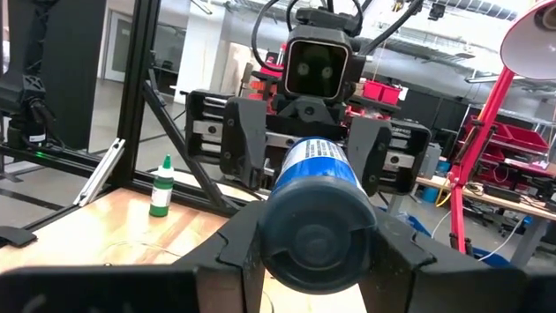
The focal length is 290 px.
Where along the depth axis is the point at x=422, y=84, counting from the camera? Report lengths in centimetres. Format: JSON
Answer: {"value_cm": 440.2}
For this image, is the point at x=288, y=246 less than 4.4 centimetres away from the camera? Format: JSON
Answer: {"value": false}
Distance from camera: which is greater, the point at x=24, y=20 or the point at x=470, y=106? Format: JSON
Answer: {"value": "point at x=470, y=106"}
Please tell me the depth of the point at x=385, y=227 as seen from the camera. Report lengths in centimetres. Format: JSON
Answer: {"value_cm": 7.6}
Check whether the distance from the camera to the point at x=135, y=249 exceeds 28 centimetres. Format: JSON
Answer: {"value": true}
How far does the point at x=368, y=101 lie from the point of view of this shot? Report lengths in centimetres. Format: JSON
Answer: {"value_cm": 198.4}
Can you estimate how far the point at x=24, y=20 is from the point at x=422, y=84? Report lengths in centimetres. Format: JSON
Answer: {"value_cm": 480.5}
